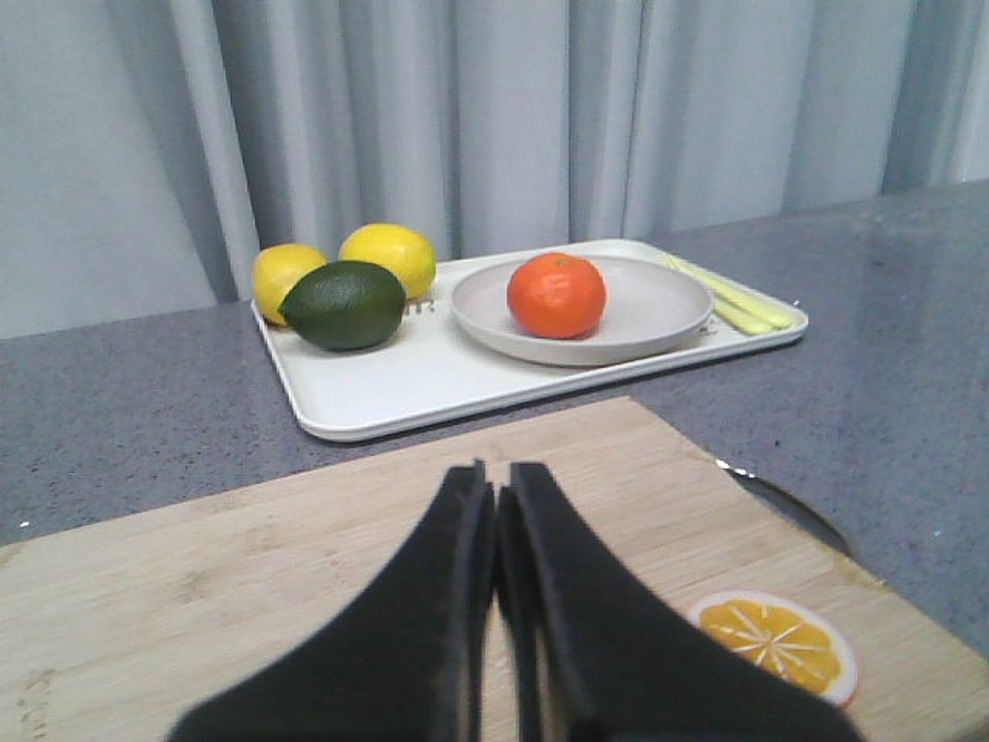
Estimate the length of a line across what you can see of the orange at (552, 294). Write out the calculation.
Actual size: about 7.0 cm
Endpoints: (507, 290), (605, 300)
Size in the image = sqrt((605 - 507)^2 + (300 - 290)^2) = 99 px
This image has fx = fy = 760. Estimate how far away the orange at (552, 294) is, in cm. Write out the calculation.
Depth = focal length * actual size / size in the image = 760 * 7.0 / 99 = 53.7 cm
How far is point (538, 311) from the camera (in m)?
0.528
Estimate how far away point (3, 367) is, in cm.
54.1
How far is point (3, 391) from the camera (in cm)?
50.6
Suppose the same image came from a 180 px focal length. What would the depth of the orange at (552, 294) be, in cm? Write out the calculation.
Depth = focal length * actual size / size in the image = 180 * 7.0 / 99 = 12.7 cm
